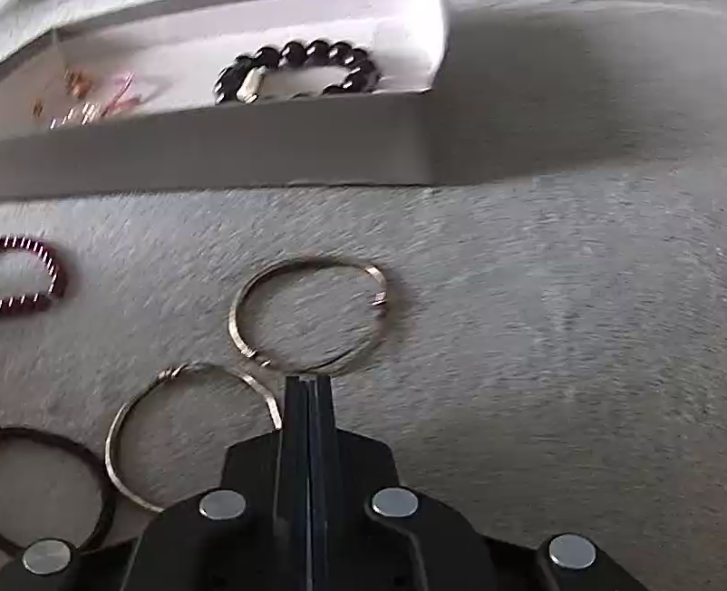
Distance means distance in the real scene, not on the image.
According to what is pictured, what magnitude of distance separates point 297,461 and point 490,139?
16.8 cm

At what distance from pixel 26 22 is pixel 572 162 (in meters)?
0.621

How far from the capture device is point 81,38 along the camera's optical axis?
0.351 metres

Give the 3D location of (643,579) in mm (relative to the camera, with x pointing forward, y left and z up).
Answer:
(98, -61, -61)

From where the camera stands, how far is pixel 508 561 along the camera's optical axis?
7.5cm

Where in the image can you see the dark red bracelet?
(1, 278)

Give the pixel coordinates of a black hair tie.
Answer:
[28,482]

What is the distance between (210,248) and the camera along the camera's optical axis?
0.617ft

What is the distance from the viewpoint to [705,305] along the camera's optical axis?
14.6 cm

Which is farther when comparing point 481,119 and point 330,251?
point 481,119

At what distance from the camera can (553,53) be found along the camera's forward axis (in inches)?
10.89

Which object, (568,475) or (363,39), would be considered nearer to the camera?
(568,475)

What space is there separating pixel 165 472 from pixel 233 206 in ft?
0.356

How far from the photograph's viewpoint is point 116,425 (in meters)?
0.139

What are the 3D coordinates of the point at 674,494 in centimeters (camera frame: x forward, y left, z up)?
(11.0, -7.3, -4.7)

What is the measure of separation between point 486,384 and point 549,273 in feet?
0.149

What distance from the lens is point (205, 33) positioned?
1.122 ft

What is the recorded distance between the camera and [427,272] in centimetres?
17.0

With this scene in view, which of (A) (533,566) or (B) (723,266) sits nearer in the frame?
(A) (533,566)
